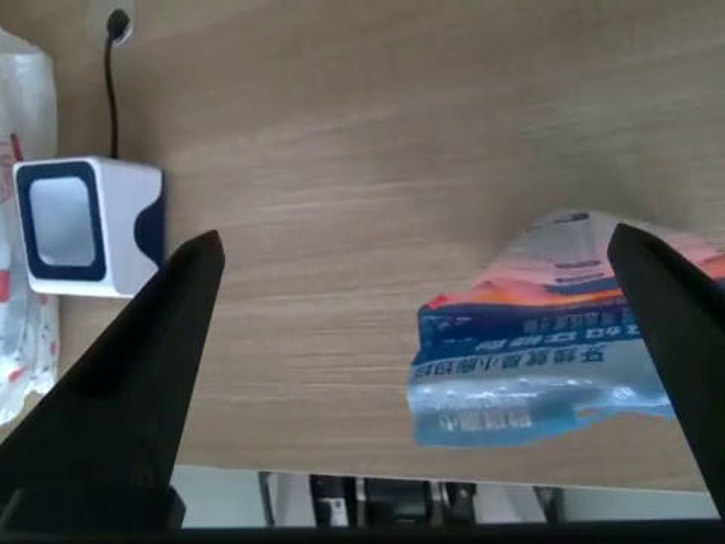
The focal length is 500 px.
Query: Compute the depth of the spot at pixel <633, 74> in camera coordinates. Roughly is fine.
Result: 0.31 meters
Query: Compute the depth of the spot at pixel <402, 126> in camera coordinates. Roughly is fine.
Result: 0.36 meters
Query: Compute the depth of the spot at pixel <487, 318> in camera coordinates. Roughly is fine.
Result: 0.19 meters
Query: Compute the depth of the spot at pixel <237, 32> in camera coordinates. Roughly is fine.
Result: 0.40 meters
